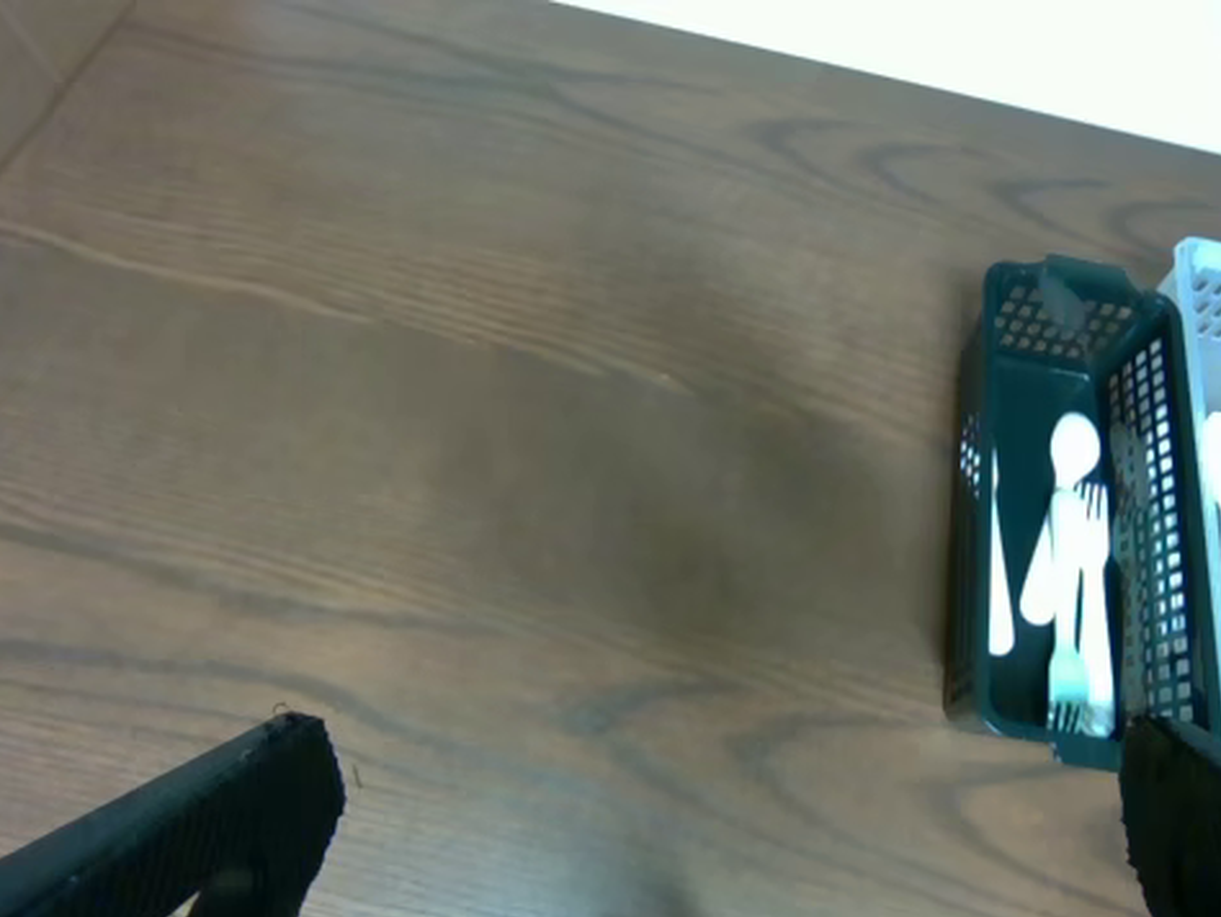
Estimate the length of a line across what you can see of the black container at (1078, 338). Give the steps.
Real size ≈ 29.6 cm
Opposite edges: (1045, 264), (1089, 762)
Size in the image = √((1089 − 1045)² + (762 − 264)²) = 500 px
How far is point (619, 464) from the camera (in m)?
0.536
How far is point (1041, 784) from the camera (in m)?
0.478
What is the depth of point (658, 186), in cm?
63.6
